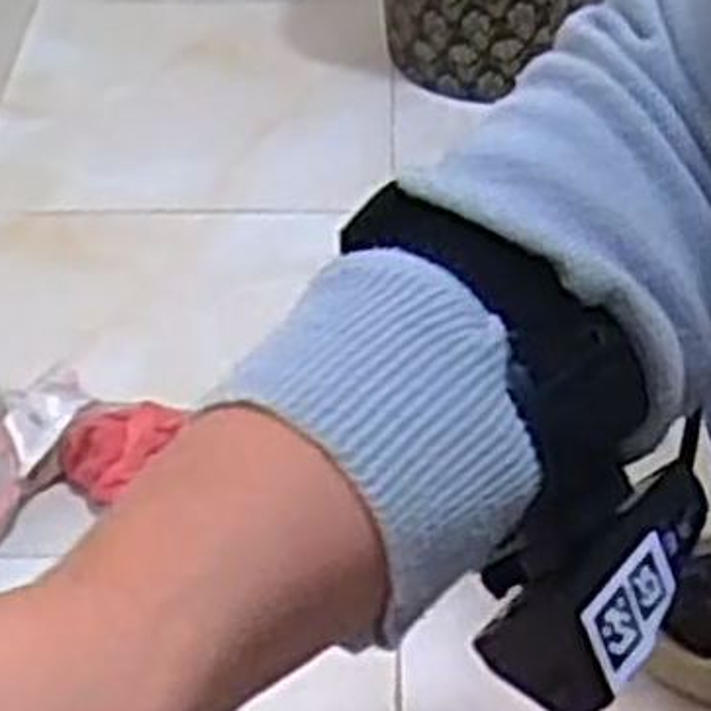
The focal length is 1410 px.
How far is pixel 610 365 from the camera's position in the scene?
320mm

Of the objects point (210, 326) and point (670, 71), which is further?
point (210, 326)

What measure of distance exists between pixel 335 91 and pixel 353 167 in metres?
0.11

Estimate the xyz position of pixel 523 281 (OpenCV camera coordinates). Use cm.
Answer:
(3.7, -1.6, 31.0)

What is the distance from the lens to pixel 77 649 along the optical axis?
0.24 metres

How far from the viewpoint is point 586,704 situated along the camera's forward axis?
0.33m

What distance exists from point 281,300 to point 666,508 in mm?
589

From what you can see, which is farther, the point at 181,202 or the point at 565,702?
the point at 181,202

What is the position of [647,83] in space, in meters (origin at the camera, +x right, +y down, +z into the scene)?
(0.070, -0.066, 0.336)

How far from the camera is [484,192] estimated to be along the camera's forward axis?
0.33m

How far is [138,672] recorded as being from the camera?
0.24 metres

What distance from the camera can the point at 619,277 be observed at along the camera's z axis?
1.038 feet

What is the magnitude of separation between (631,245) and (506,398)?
49 millimetres

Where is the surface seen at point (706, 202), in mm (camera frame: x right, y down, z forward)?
(83, -36, 332)

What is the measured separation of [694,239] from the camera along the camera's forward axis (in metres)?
0.33

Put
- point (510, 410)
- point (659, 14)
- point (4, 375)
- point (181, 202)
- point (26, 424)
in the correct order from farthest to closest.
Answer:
point (181, 202), point (4, 375), point (26, 424), point (659, 14), point (510, 410)

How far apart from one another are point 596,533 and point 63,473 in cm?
51.8

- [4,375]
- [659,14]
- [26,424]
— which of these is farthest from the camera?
[4,375]

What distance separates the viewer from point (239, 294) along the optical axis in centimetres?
92.5

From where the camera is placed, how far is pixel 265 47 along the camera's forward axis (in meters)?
1.19

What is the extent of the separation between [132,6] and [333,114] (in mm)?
258

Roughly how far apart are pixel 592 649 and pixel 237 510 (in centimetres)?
10.4

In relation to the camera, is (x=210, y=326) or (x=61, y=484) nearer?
(x=61, y=484)
